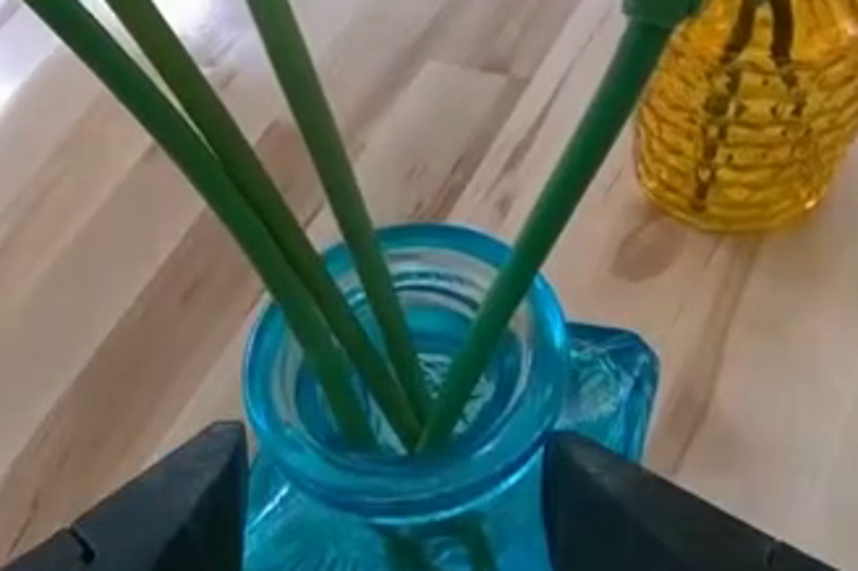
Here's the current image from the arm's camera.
Pulled directly away from the camera, would the yellow vase at 775,66 lead the way ahead of the blue vase at 396,567? yes
For the blue vase at 396,567 to have a smaller x coordinate than the yellow vase at 775,66, which way must the x-axis increase across the image: right or left? right
Sweeping your eyes left to right across the picture, which one do you see second, the blue vase at 396,567 or the yellow vase at 775,66? the yellow vase
If the image is covered over from the top downward, is the blue vase at 396,567 hidden before the yellow vase at 775,66? no
